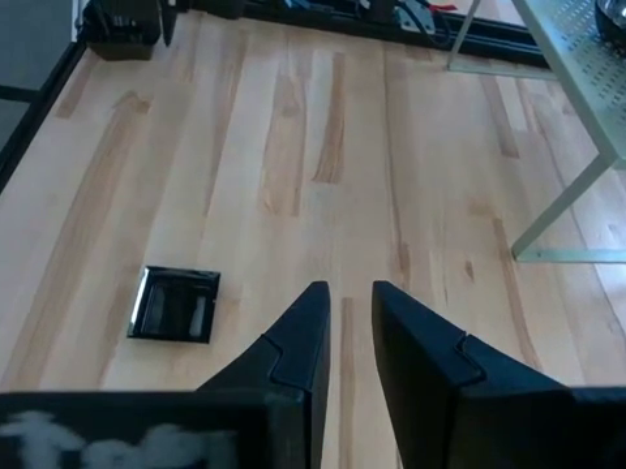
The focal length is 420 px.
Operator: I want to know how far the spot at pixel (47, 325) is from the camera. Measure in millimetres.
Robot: 331 millimeters
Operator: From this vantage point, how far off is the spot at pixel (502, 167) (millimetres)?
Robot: 498 millimeters
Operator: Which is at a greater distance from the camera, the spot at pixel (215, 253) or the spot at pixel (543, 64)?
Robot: the spot at pixel (543, 64)
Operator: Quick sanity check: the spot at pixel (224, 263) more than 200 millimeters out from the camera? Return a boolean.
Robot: true
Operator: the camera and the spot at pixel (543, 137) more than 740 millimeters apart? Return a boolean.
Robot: false
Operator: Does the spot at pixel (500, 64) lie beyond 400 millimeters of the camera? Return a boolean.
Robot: true
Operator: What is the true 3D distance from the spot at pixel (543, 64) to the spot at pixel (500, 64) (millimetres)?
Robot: 69 millimeters
